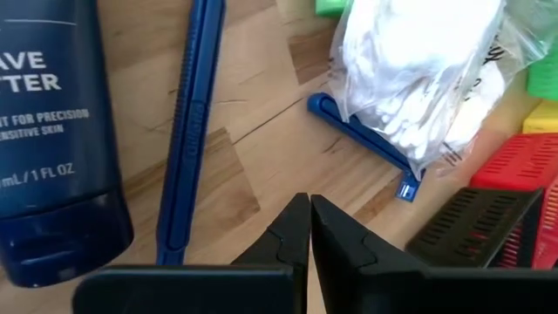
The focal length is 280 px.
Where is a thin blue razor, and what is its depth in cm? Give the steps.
Position in the image: (187, 131)
Endpoints: (172, 129), (205, 134)
Size in pixels = sqrt((205 - 172)**2 + (134 - 129)**2) = 33 px
True size ~ 1.1 cm
Distance = focal length * true size / size in pixels = 280 * 1.1 / 33 = 9.3 cm
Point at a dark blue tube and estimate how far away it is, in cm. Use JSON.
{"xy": [52, 131], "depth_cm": 6.7}
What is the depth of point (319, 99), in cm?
13.4
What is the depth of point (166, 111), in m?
0.104
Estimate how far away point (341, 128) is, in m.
0.146
